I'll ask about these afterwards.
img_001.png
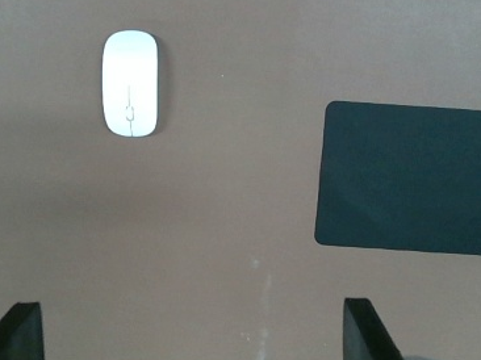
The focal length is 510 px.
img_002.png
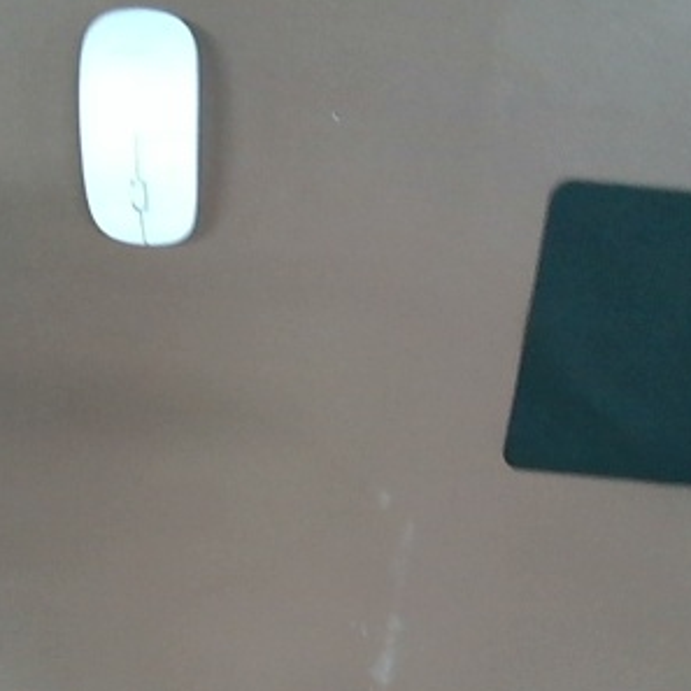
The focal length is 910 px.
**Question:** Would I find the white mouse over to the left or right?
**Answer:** Left

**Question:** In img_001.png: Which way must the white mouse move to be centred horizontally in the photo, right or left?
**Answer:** Right

